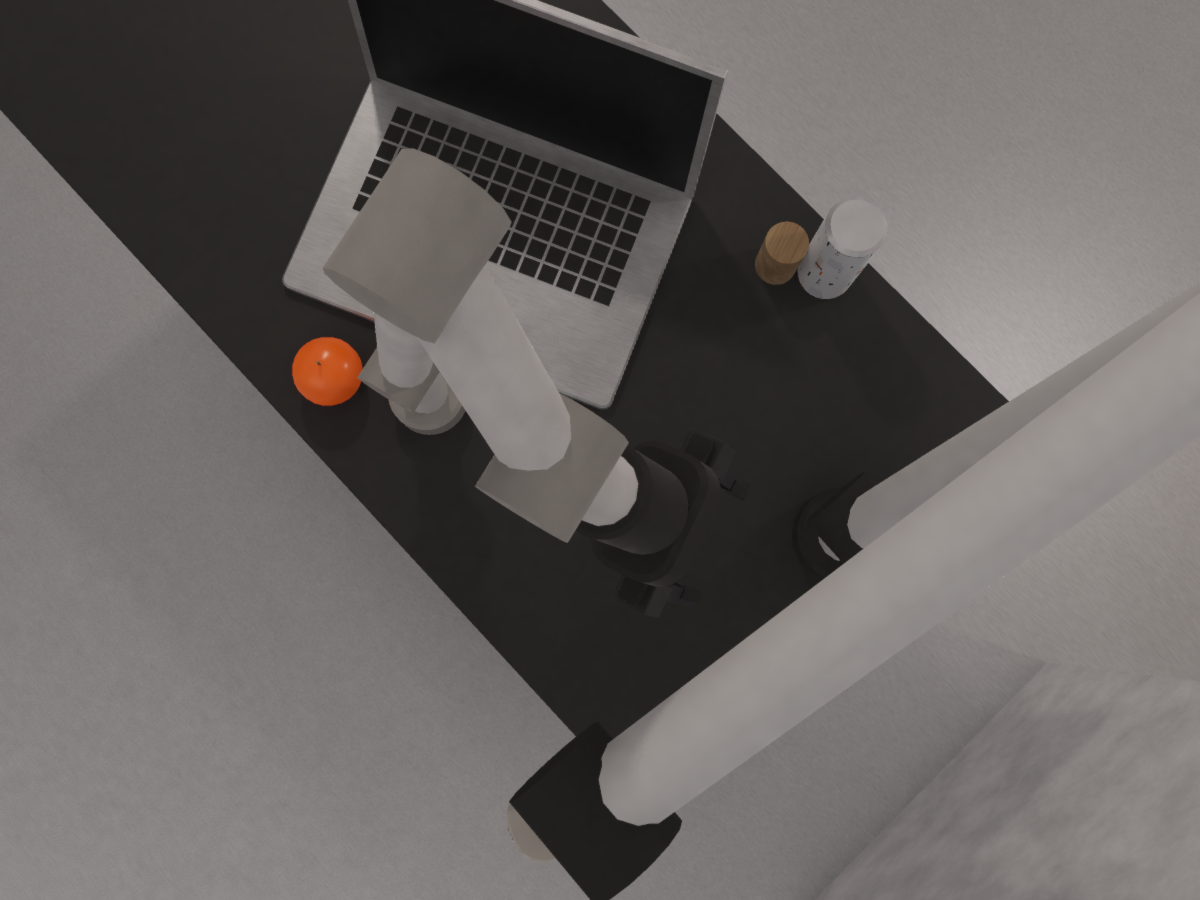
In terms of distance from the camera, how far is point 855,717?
1596 millimetres

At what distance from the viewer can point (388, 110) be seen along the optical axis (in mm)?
1061

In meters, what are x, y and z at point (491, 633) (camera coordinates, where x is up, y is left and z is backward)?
(-0.168, 0.099, -1.002)

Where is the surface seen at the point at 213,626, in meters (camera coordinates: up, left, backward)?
(-0.260, 0.568, -1.611)

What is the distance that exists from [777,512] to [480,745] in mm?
759

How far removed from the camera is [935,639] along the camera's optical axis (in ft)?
5.291

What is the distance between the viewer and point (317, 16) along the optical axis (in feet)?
3.569

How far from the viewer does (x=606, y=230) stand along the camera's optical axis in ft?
3.425

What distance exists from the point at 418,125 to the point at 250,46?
0.192 meters

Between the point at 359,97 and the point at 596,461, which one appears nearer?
the point at 596,461

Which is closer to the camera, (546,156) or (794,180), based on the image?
(546,156)

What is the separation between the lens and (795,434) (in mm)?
1030

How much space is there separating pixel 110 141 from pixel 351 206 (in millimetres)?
250

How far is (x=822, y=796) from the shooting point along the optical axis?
1.580 meters

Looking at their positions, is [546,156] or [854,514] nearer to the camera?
[854,514]

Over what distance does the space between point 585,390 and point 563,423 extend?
51.4cm

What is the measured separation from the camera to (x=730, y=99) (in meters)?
1.732

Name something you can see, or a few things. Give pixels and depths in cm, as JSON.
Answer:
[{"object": "can", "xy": [842, 247], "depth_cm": 91.7}]
